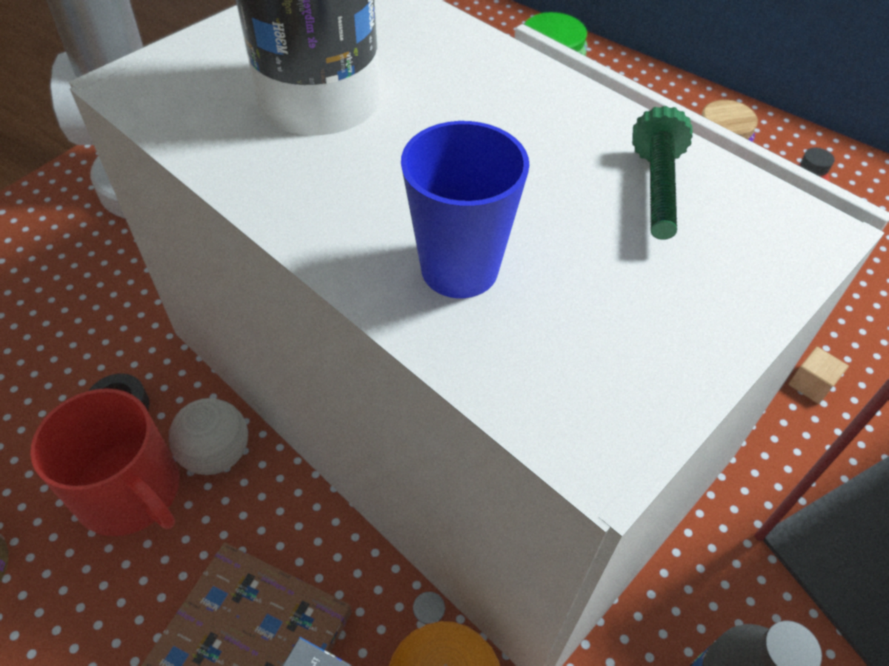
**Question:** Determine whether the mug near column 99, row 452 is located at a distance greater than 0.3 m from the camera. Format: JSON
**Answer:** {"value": true}

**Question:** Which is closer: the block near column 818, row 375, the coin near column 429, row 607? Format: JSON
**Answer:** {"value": "coin"}

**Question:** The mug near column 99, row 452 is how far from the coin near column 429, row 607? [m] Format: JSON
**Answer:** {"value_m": 0.330}

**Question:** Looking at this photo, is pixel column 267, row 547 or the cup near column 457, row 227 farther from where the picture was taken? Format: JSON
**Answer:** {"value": "pixel column 267, row 547"}

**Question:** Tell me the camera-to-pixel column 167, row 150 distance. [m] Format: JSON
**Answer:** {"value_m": 0.511}

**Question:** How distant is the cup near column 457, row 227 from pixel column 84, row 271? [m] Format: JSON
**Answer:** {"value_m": 0.603}

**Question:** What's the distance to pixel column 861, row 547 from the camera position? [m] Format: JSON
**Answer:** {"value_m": 0.650}

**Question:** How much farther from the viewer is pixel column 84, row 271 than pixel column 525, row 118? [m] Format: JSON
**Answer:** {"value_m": 0.294}

